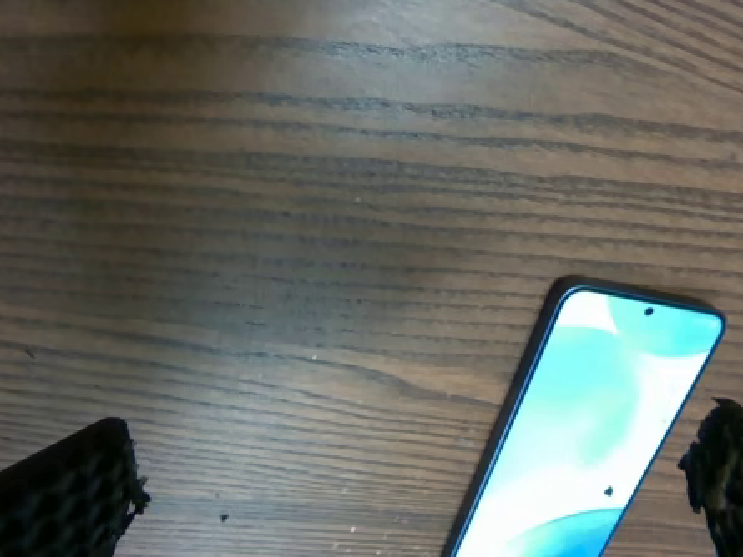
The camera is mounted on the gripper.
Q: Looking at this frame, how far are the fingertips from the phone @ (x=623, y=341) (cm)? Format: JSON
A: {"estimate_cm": 13.9}
